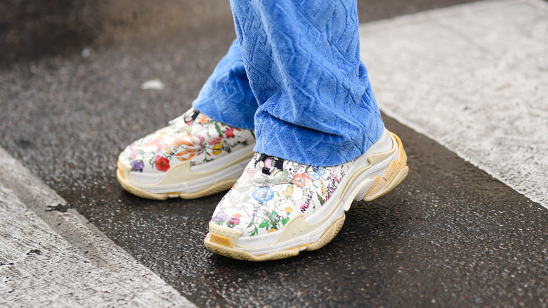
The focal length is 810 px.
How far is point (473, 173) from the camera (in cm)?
107.3
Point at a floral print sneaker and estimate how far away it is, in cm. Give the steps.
Position in the image: (298, 201)
Edges: (204, 240), (405, 157)
Size in pixels = √((405 − 204)² + (240 − 157)²) = 217 px
Physical size ≈ 24.6 cm
Depth = focal length × physical size ÷ size in pixels = 810 × 24.6 ÷ 217 = 91.8 cm
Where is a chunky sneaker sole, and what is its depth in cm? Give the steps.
Position in the image: (329, 214)
Edges: (228, 257), (405, 158)
Size in pixels = √((405 − 228)² + (257 − 158)²) = 203 px
Physical size ≈ 23.2 cm
Depth = focal length × physical size ÷ size in pixels = 810 × 23.2 ÷ 203 = 92.6 cm
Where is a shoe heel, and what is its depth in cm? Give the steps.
Position in the image: (390, 174)
Edges: (370, 200), (405, 150)
Size in pixels = √((405 − 370)² + (200 − 150)²) = 61 px
Physical size ≈ 7.4 cm
Depth = focal length × physical size ÷ size in pixels = 810 × 7.4 ÷ 61 = 98.3 cm
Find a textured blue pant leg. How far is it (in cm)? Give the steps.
Position in the image: (228, 92)
Edges: (230, 124), (232, 43)
Size in pixels = √((232 − 230)² + (124 − 43)²) = 81 px
Physical size ≈ 10.5 cm
Depth = focal length × physical size ÷ size in pixels = 810 × 10.5 ÷ 81 = 105.0 cm
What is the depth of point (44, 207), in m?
1.056
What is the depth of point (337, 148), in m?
0.924
